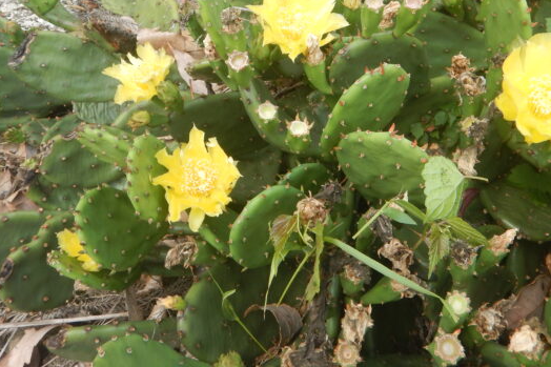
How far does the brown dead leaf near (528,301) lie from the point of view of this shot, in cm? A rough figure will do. approximately 55 cm
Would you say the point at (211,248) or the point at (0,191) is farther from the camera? the point at (0,191)
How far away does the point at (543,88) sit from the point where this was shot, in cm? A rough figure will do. approximately 49 cm
